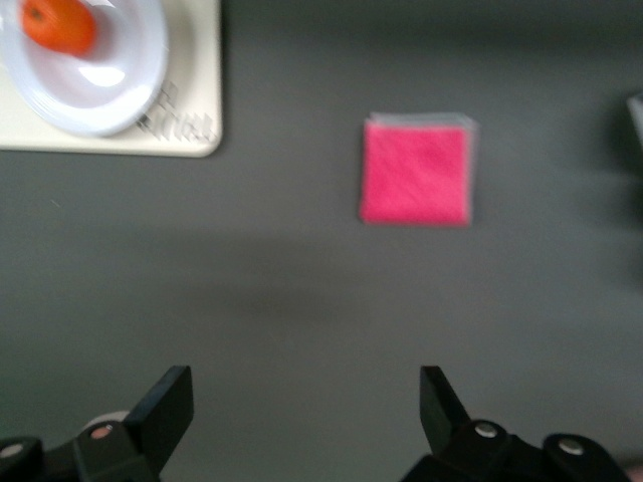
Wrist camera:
1. Q: distance between the pink cloth @ (417, 171) and the orange @ (61, 25) in cm?
~43.2 cm
2. If I'm looking through this camera, how far away is the surface at (548, 168) in cm?
~43.7 cm
3. Work out how far the surface at (252, 419) is from the beige bear-print tray @ (122, 136). Measure in cm.
~43.1 cm
4. Taking depth into account, what's the distance between the white plate @ (111, 79) and the surface at (146, 450) in cm?
~51.5 cm
5. Using depth, how far is the surface at (548, 168) from the surface at (115, 333) in cm?
~61.3 cm
6. Work out how far the pink cloth @ (417, 171) is from the camera's viewpoint. Measure in cm.
~44.3 cm
